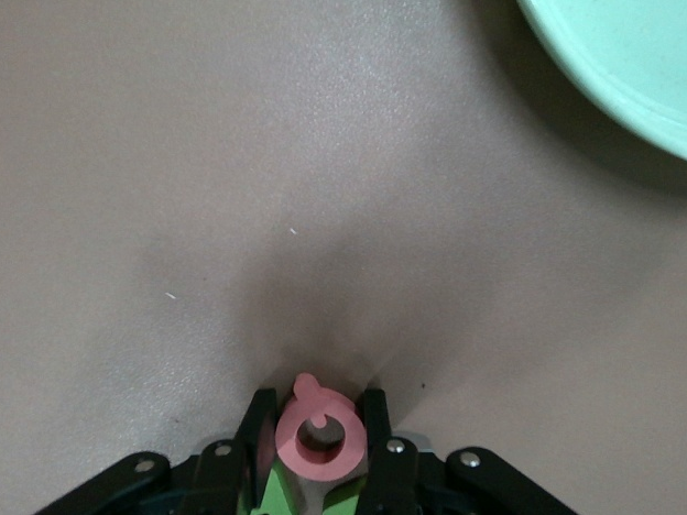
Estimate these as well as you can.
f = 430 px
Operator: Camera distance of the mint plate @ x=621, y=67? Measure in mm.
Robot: 133
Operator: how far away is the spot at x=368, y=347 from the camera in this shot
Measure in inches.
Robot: 6.1
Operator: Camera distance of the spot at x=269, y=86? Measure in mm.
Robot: 144
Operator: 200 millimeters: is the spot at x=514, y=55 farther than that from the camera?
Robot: nope
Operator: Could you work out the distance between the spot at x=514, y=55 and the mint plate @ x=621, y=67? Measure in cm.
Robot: 3.3
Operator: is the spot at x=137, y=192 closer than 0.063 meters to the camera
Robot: nope
